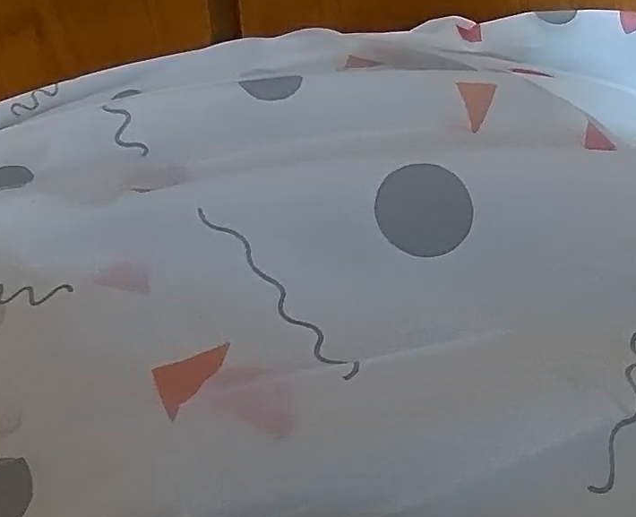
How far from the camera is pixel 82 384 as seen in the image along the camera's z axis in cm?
15.6

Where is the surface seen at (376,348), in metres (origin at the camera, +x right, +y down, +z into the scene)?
(0.018, 0.026, 0.162)

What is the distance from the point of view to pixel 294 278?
184mm

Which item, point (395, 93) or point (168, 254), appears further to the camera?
point (395, 93)

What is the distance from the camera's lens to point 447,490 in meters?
0.122

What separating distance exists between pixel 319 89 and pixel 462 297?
0.425 ft

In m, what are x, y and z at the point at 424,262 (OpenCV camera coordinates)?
(0.034, 0.001, 0.174)

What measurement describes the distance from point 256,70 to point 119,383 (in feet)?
0.803

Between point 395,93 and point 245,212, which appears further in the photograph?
point 395,93

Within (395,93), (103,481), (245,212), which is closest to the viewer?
(103,481)

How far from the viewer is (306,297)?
18.0 centimetres

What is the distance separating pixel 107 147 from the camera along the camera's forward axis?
23.6 cm

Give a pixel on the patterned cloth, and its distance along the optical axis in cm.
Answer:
(426, 314), 17.1 cm

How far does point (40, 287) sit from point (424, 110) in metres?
0.188

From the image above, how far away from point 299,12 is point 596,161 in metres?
0.259

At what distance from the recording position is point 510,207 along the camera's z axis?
0.166m

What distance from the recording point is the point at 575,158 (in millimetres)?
165

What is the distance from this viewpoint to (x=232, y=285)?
0.187 metres
